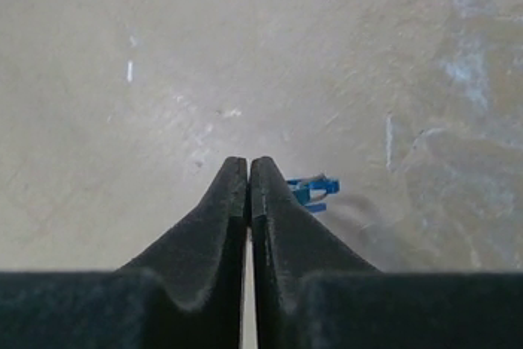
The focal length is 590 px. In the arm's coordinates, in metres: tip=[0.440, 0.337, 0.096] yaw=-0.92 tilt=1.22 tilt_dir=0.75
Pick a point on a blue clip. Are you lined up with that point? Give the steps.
Blue clip: at (310, 191)
Where the gripper would land if it went straight down: (304, 208)
Offset right in the image ≈ 0.003 m
Offset up in the image ≈ 0.006 m
Image right, in the arm's axes = (cos(yaw), sin(yaw)) = (cos(-0.92), sin(-0.92)) = (0.606, -0.796)
Image up, in the arm's axes = (-sin(yaw), cos(yaw)) = (0.796, 0.606)
Move = offset right · image right + offset up · image up = 0.003 · (0.606, -0.796) + 0.006 · (0.796, 0.606) = (0.007, 0.001) m
New position = tip + move = (0.440, 0.337) + (0.007, 0.001) = (0.447, 0.338) m
Distance to move = √(0.007² + 0.001²) = 0.007 m
Lined up (within 0.02 m)? 0.007 < 0.02, so yes
